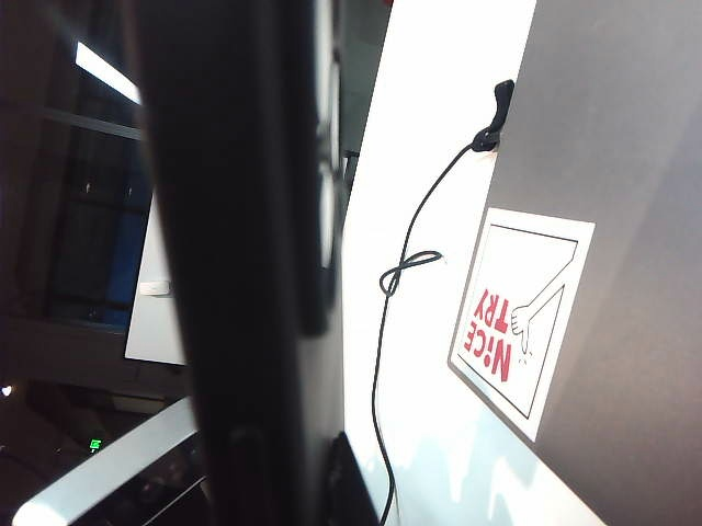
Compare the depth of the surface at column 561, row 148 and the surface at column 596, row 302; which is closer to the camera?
The surface at column 596, row 302
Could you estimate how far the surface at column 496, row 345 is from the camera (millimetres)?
249 millimeters
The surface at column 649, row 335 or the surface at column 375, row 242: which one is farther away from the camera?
The surface at column 375, row 242
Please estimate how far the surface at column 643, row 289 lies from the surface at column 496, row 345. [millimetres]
92 millimeters
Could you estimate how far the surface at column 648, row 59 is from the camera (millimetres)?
184 millimeters
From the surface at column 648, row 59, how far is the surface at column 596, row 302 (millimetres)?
92 millimeters
